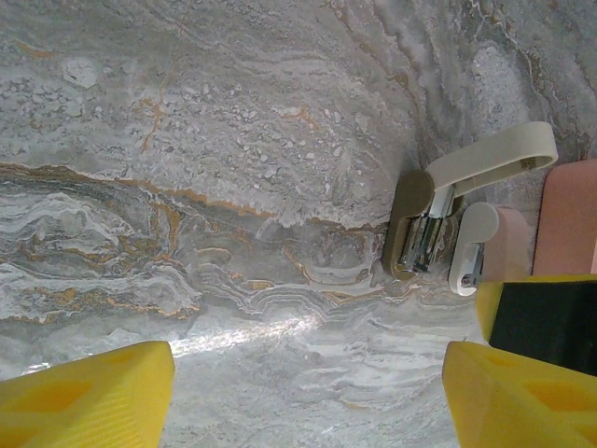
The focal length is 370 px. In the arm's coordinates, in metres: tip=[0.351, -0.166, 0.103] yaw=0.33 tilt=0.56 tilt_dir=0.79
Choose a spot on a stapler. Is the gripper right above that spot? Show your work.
Stapler: at (430, 193)
Where the gripper would land: (214, 265)
Gap right in the image ≈ 0.108 m
Gap up in the image ≈ 0.029 m
Image right, in the arm's axes = (cos(yaw), sin(yaw)) = (cos(0.33), sin(0.33)) = (0.946, 0.324)
Image up, in the arm's axes = (-sin(yaw), cos(yaw)) = (-0.324, 0.946)
Move = gap right * image right + gap up * image up = 0.108 * (0.946, 0.324) + 0.029 * (-0.324, 0.946) = (0.093, 0.062) m
Target = tip + move = (0.351, -0.166) + (0.093, 0.062) = (0.444, -0.104) m
Length of the move = sqrt(0.093^2 + 0.062^2) = 0.112 m
Lined up (within 0.02 m)? 0.112 >= 0.02, so no
